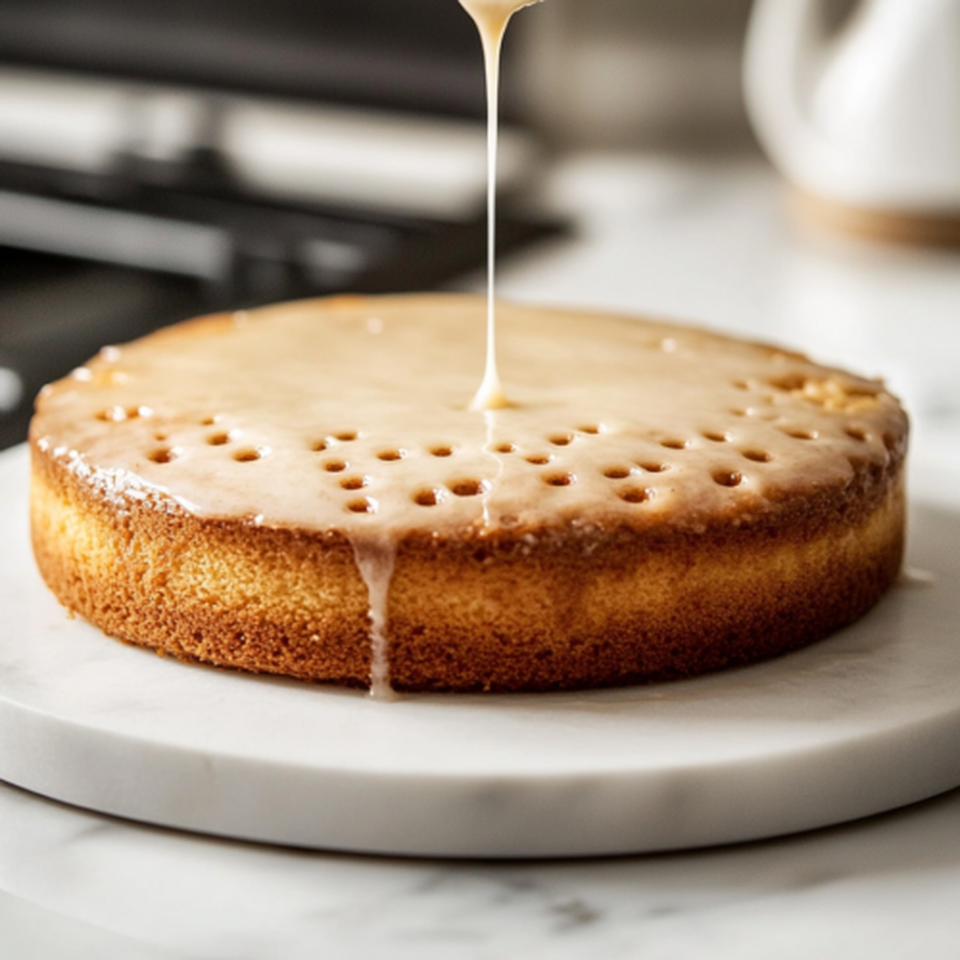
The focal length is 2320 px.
### What is the distance between the camera and the round cake located at (x=461, y=504)? Spell it out.
Five hundred eighty-one millimetres.

### From the image, estimate how long the round cake located at (x=461, y=504) really is. Spell it out.
Two hundred twenty-three millimetres.

